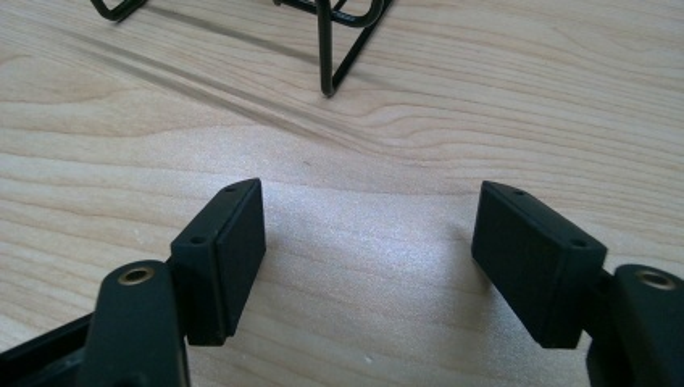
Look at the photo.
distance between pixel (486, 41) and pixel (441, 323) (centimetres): 12.2
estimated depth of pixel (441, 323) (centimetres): 9.7
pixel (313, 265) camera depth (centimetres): 10.4
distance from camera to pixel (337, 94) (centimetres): 13.6
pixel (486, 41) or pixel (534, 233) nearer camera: pixel (534, 233)
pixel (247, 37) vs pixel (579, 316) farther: pixel (247, 37)
